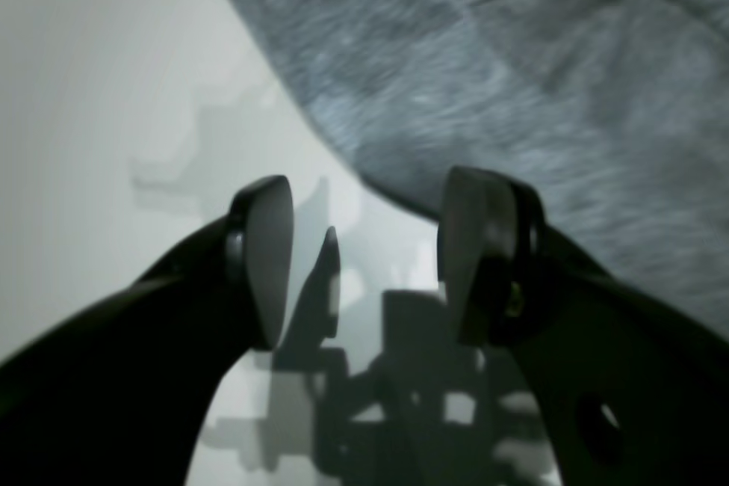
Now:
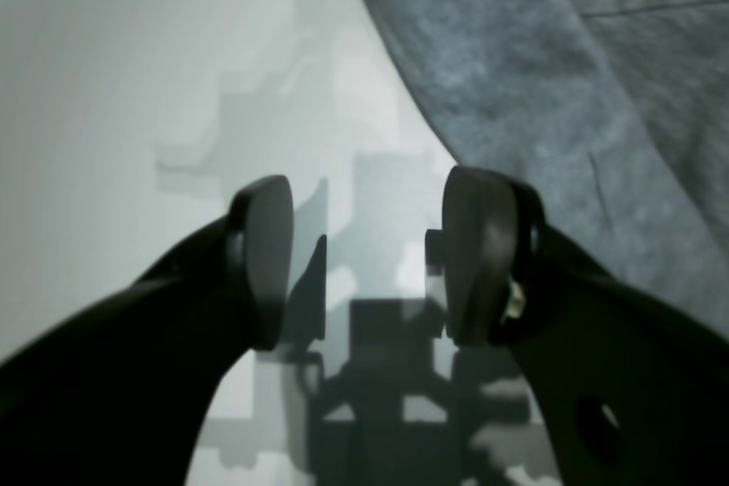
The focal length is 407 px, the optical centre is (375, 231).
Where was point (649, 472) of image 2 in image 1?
on the gripper
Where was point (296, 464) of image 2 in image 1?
out of view
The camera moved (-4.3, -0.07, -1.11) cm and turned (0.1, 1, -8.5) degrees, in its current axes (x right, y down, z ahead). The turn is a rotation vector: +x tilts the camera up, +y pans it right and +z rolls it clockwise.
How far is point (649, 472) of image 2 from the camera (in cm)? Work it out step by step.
Match in image 1: it moves with the camera, so can't triangulate
Depth by eye ≈ 5.7 cm
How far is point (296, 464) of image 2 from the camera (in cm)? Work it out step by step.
Match in image 1: out of view, so can't triangulate
Depth by eye ≈ 18.1 cm
